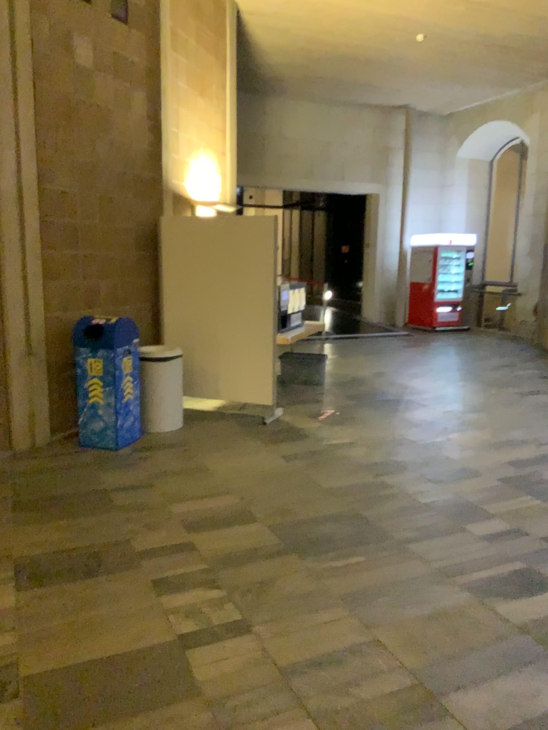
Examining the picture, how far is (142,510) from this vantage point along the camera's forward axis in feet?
12.2

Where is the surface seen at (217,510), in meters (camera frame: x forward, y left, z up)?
(3.74, 0.34, -0.94)

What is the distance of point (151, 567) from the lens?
304 centimetres

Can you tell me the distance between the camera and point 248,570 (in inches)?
119

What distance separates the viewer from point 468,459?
4.64m

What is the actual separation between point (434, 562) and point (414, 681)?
3.18ft

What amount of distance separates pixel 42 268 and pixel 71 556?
254 cm

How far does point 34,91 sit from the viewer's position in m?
4.56

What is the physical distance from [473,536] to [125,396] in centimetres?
281

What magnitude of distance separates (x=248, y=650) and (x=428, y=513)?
170 centimetres

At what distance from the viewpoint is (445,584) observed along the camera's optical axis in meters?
2.93

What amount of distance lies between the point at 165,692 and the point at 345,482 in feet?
7.42

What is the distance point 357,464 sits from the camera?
456cm

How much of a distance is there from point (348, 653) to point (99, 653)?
3.20 ft

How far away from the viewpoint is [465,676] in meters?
2.28

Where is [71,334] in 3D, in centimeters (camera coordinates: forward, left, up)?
(500, 165, 19)

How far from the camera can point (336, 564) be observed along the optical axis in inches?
122

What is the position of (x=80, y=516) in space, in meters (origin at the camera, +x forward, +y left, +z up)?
(3.62, 1.14, -0.94)
